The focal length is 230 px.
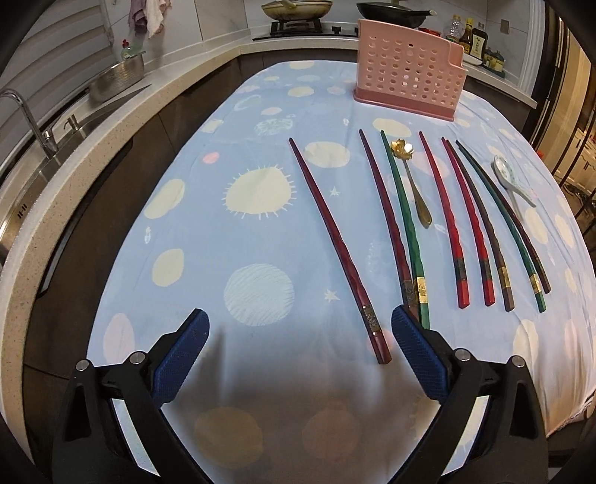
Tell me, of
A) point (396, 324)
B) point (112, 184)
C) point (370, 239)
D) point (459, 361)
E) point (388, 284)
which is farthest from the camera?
point (112, 184)

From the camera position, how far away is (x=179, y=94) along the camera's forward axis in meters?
0.394

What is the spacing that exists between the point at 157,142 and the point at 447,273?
51.7 centimetres

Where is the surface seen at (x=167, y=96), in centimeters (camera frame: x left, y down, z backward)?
(27.2, -30.1, -34.7)

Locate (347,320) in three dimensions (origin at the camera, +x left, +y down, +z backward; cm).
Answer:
(-3.1, 5.0, -13.8)

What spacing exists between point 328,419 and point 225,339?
0.082 m

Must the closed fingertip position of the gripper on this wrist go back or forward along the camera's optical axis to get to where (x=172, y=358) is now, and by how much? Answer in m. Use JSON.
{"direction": "back", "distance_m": 0.060}

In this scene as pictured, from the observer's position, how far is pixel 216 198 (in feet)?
0.666

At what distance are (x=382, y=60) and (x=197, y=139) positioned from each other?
0.294 meters

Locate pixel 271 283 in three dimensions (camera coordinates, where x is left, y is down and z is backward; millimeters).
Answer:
(18, 29, -155)

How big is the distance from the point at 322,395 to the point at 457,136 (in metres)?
0.370

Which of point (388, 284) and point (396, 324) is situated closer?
point (396, 324)

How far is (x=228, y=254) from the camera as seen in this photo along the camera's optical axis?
0.169 metres

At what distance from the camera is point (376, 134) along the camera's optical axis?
0.827 feet

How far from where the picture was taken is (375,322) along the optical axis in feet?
0.442

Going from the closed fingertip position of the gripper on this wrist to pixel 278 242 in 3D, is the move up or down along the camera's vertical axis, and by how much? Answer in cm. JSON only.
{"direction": "up", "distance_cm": 3.4}

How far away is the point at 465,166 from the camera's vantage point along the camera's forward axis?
0.220 meters

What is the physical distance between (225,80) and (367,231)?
2.385 ft

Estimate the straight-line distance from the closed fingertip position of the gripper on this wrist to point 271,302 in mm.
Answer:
25

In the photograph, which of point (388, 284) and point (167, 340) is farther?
point (388, 284)

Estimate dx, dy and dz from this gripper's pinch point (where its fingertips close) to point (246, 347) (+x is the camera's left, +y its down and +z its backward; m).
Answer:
(0.033, 0.032, -0.001)

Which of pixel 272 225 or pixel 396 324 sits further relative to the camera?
pixel 272 225

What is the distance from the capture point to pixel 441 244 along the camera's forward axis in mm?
163

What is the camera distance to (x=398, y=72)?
0.824ft

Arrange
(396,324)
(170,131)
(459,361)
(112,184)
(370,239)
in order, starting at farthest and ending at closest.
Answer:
(170,131)
(112,184)
(370,239)
(396,324)
(459,361)

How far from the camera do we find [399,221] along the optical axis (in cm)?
17.8

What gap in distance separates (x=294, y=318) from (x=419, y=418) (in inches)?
4.30
